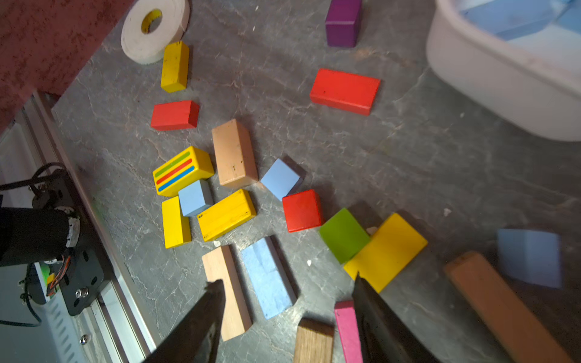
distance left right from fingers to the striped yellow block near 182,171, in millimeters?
113 mm to the left

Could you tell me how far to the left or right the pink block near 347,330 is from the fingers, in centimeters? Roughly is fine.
5 cm to the right

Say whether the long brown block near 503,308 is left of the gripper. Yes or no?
No

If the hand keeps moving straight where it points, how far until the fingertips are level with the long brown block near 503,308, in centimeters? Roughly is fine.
2 cm

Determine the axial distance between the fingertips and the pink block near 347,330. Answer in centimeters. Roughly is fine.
3 cm

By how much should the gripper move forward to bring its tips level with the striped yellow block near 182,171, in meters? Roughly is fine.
0.13 m

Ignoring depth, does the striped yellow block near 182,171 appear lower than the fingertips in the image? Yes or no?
No

